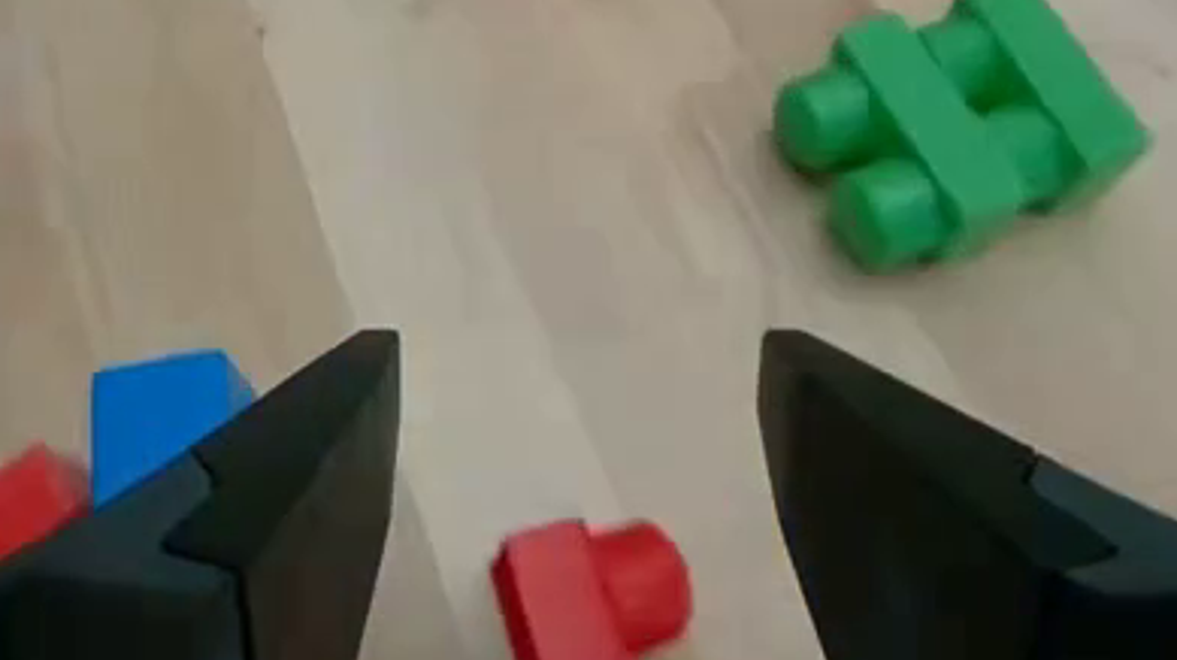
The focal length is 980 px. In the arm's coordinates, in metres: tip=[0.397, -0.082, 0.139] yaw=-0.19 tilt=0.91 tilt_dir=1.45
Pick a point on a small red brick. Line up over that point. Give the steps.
Small red brick: pixel (603, 616)
Where the gripper would land: (582, 564)
Offset right in the image ≈ 0.004 m
Offset up in the image ≈ -0.009 m
Image right, in the arm's axes = (cos(yaw), sin(yaw)) = (cos(-0.19), sin(-0.19)) = (0.982, -0.189)
Image up, in the arm's axes = (-sin(yaw), cos(yaw)) = (0.189, 0.982)
Move = offset right * image right + offset up * image up = 0.004 * (0.982, -0.189) + (-0.009) * (0.189, 0.982) = (0.002, -0.010) m
New position = tip + move = (0.397, -0.082) + (0.002, -0.010) = (0.399, -0.092) m
Distance to move = sqrt(0.002^2 + (-0.010)^2) = 0.010 m
Lined up to begin with (within 0.02 m)? 0.010 < 0.02, so yes
